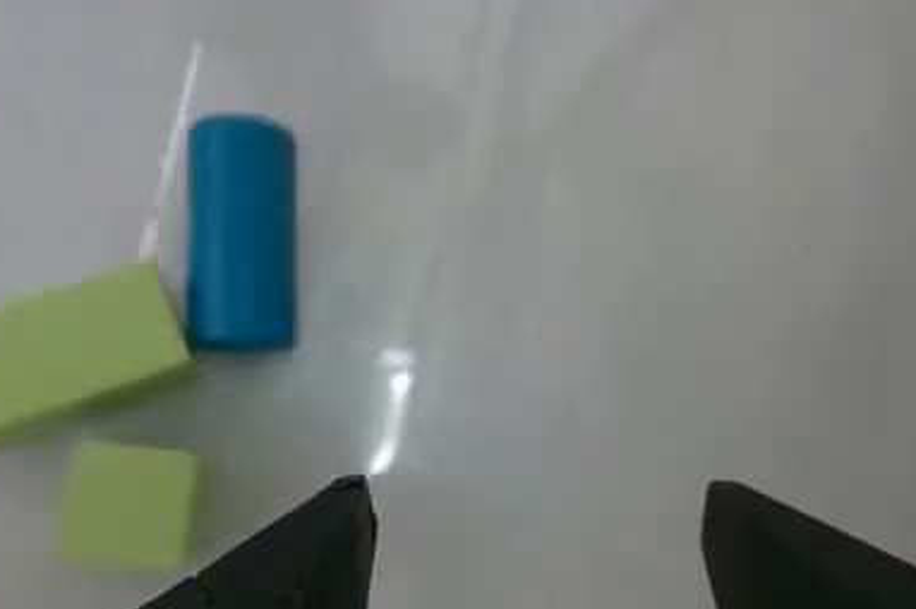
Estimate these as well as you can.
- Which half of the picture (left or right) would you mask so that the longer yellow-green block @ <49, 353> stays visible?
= right
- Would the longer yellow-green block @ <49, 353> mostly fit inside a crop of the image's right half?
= no
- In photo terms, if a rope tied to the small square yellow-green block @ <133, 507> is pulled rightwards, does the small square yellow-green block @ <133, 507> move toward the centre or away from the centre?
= toward the centre
